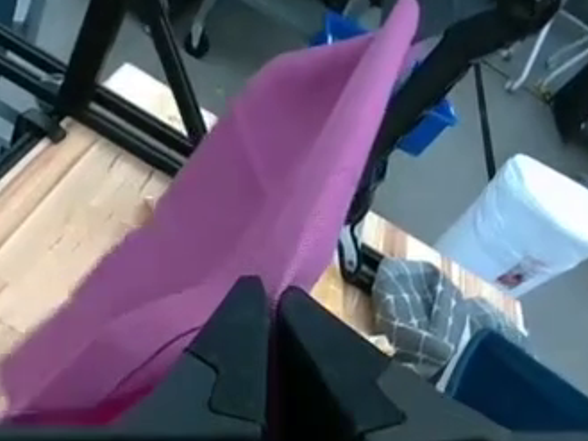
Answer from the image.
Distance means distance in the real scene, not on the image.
Distance between the spot at (562, 115) and the spot at (549, 374) please 4414 mm
Which lies at a shorter distance from the camera: the spot at (336, 357) or the spot at (549, 374)? the spot at (336, 357)
How much more remote from the camera is the spot at (469, 263) than the spot at (351, 334)? 2196 mm
What's the front-to-back distance from the spot at (394, 315) to the spot at (562, 115), relative to the camera? 3696 mm
How distant is the spot at (394, 315) from the spot at (583, 295)? 2669 mm
Say the depth of the spot at (583, 295). 3079 mm
